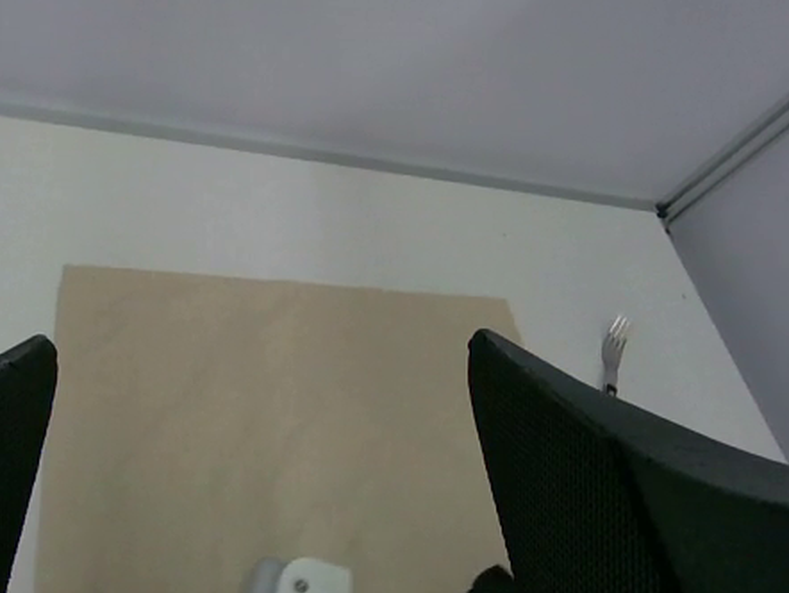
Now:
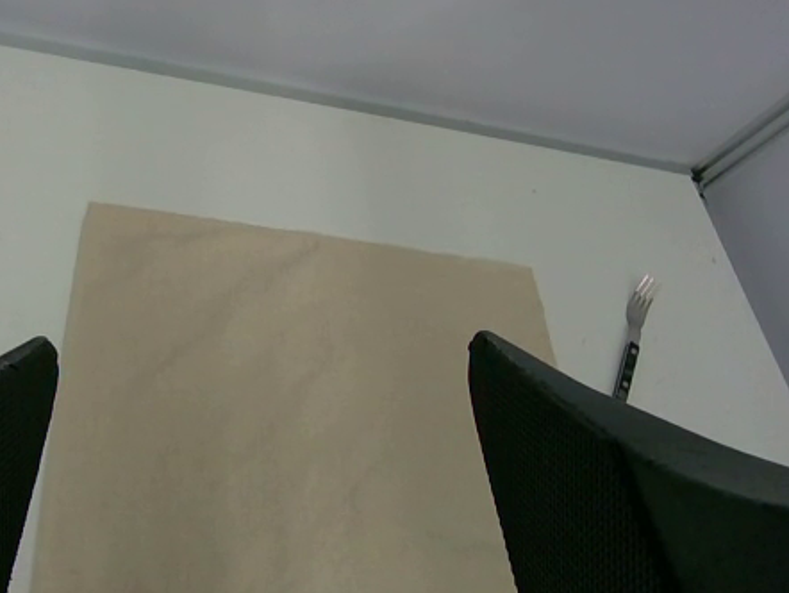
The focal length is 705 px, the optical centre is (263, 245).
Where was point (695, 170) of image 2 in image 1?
[660, 206]
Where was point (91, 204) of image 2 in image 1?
[66, 267]
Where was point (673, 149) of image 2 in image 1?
[639, 186]
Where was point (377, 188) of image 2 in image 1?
[351, 237]
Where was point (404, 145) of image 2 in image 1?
[376, 193]
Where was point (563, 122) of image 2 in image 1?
[530, 162]
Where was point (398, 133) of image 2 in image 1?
[370, 180]
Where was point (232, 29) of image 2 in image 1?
[200, 85]
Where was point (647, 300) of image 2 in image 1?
[621, 341]
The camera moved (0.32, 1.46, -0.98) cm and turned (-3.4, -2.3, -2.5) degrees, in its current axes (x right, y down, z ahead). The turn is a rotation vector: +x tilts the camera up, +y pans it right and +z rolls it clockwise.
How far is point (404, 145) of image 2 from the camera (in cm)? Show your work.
In image 1: (376, 193)
Lens distortion: small
Without the rotation = (376, 193) rotated by (3.4, 2.3, 2.5) degrees = (409, 156)
Shift in y = 156 − 145 = 11 px
Pixels from centre = 156 − 245 = -89 px
Depth = (focal length × move down − pixels from centre × move ahead) ÷ shift = (705 × 1.46 − (-89) × (-0.98)) ÷ 11 = (1029.3 − 87.22) ÷ 11 = 942.08 ÷ 11 = 85.6 cm
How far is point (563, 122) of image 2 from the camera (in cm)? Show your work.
In image 1: (530, 162)
Lens distortion: small
Without the rotation = (530, 162) rotated by (3.4, 2.3, 2.5) degrees = (570, 130)
Shift in y = 130 − 122 = 8 px, too small to triangulate
Depth by eye ≈ 93.6 cm
